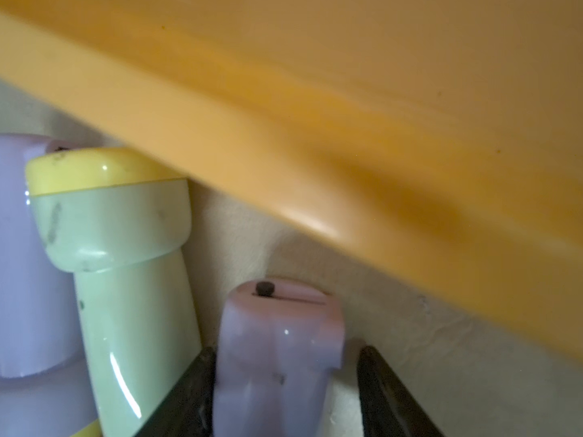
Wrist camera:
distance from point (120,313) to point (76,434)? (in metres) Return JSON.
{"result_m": 0.060}
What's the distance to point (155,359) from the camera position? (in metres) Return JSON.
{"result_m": 0.094}
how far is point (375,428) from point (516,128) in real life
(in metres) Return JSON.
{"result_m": 0.090}
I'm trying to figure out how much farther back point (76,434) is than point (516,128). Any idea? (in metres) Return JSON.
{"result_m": 0.031}
